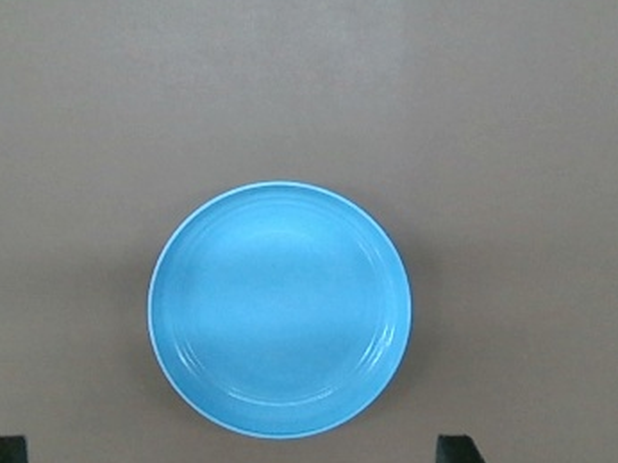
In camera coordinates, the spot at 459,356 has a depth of 56.2 cm.
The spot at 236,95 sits 51.9 cm from the camera.
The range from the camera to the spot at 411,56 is 52.1 cm.
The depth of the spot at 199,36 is 51.0 cm.
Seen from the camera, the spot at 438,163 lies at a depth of 53.6 cm.
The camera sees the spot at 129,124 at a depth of 51.8 cm.
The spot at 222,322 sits 54.0 cm from the camera.
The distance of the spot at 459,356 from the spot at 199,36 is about 32.2 cm.
